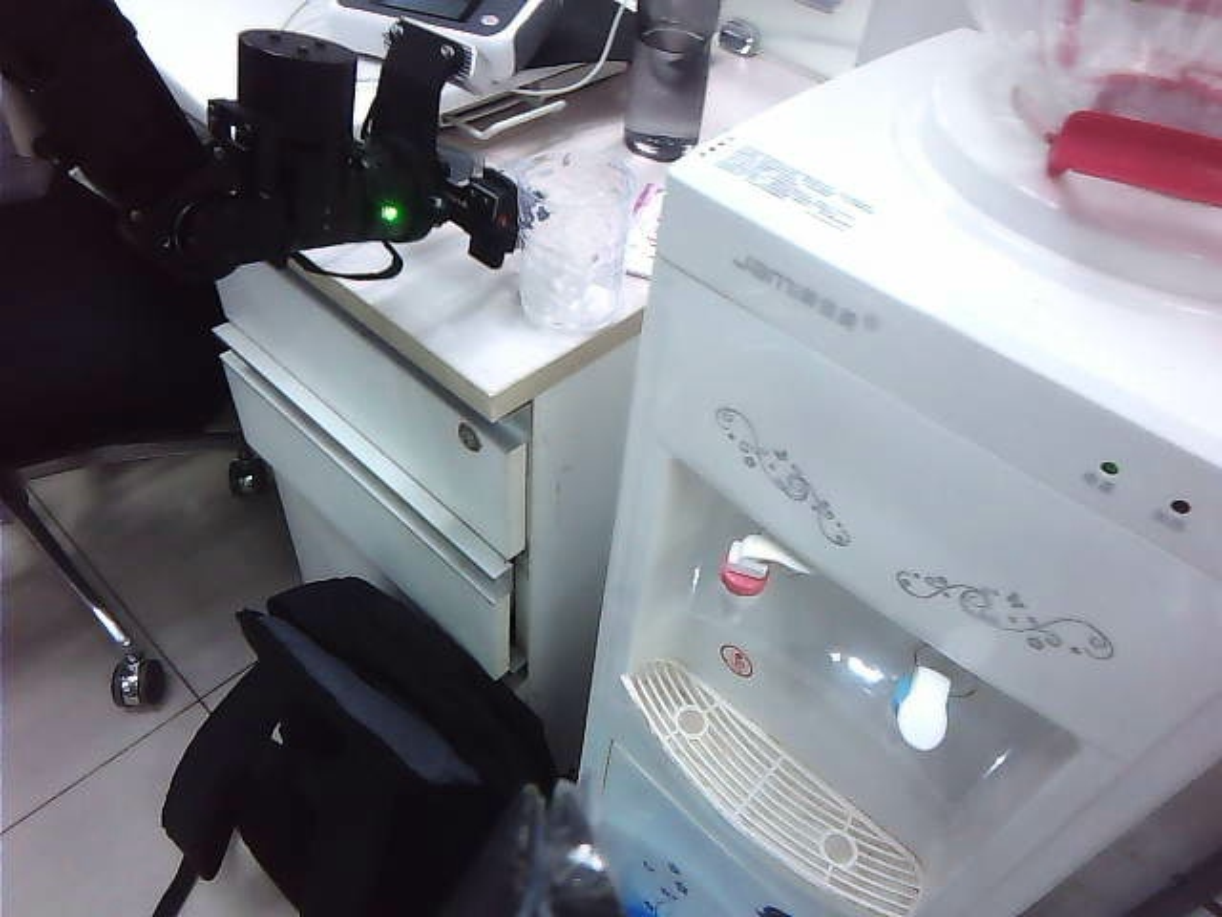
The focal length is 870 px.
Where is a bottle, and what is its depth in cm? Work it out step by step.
Location: (671, 86)
Edge pixels: (628, 72), (707, 83)
Apparent size = √((707 - 628)² + (83 - 72)²) = 80 px
Real size ≈ 7.1 cm
Distance = focal length × real size / apparent size = 870 × 7.1 / 80 = 77.2 cm
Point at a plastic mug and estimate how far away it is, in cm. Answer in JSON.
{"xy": [575, 239], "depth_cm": 56.6}
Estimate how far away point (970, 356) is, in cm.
31.2
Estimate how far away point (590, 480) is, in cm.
72.6
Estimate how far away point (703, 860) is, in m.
0.656
